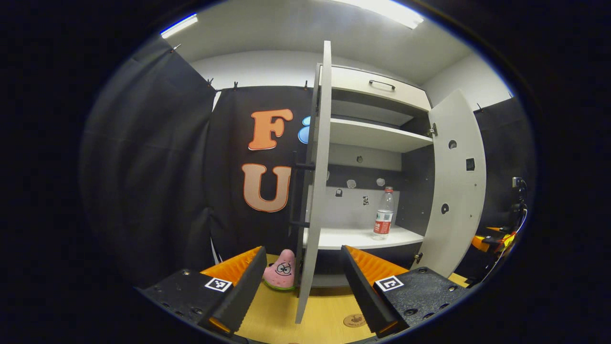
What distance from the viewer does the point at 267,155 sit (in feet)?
2.921

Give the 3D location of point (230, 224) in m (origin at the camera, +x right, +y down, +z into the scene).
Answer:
(-0.469, 0.361, 0.833)

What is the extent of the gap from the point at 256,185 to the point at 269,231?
0.338 meters

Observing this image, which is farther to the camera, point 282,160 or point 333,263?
point 282,160

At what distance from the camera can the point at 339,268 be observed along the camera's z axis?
54.5 centimetres

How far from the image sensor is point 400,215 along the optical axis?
66.6cm

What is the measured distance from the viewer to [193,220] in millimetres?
660

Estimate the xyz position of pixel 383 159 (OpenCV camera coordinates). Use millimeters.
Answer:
(422, -88, 740)

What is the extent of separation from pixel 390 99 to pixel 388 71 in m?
1.227

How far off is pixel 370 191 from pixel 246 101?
1044mm

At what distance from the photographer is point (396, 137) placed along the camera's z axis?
1.709ft

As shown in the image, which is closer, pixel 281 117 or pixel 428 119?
pixel 428 119

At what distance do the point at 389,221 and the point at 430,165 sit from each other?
0.324 metres

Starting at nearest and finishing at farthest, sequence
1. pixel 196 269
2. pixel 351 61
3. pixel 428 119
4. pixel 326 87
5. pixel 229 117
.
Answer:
pixel 326 87
pixel 428 119
pixel 196 269
pixel 229 117
pixel 351 61

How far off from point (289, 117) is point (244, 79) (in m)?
0.623

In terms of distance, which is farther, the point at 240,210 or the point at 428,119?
the point at 240,210

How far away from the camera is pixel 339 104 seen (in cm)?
60.5

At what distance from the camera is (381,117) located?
0.654 meters

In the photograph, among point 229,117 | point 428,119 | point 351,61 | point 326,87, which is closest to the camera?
point 326,87

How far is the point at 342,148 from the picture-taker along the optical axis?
747 millimetres

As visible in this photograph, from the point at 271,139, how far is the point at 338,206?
590 mm

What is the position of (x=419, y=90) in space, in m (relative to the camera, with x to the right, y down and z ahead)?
(0.541, -0.447, 0.455)

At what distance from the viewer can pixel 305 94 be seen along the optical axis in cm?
95.5
